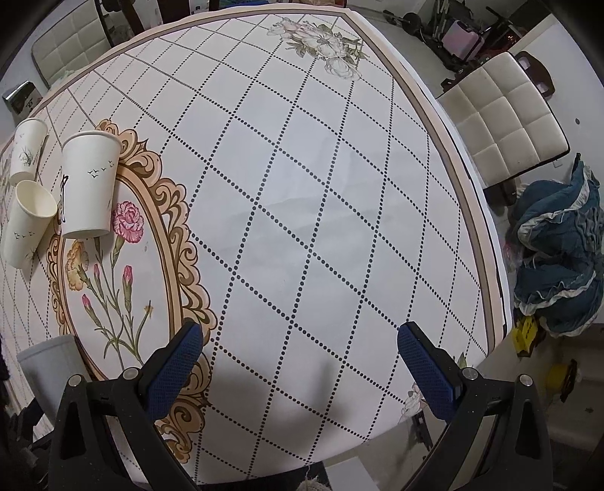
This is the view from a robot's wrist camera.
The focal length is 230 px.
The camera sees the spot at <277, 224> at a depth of 19.8 cm.
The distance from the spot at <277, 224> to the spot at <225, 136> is 10.6 cm.
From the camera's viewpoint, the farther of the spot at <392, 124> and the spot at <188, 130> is the spot at <392, 124>.
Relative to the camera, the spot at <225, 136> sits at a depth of 19.9 cm.
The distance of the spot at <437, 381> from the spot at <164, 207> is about 22.9 cm.
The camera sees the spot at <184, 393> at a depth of 16.8 cm.
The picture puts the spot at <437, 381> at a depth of 6.7 cm.
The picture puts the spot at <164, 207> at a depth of 18.2 cm.
